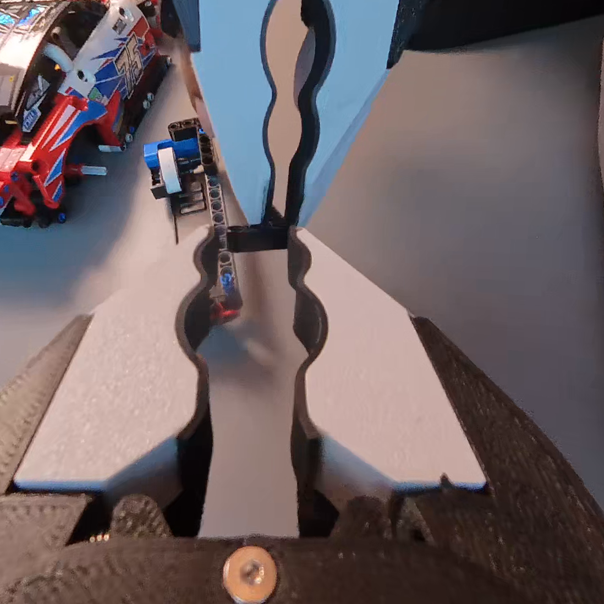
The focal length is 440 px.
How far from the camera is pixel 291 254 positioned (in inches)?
4.90

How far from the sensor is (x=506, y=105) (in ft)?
0.860

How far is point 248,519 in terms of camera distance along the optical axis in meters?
0.173

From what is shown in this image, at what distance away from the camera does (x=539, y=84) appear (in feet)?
0.879

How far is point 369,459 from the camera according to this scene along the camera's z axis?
0.070 m

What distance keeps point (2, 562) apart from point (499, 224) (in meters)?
0.229

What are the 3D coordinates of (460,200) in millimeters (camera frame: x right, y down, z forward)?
(80, -54, 234)

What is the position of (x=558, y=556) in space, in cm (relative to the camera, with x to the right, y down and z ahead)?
(3.2, 3.1, 6.2)

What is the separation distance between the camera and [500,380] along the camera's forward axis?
0.192 meters

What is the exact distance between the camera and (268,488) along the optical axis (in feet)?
0.583

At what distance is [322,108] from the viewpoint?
14.0cm

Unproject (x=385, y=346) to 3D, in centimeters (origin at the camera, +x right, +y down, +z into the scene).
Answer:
(1.6, 0.8, 9.1)

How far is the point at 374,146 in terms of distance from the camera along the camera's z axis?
0.839 feet
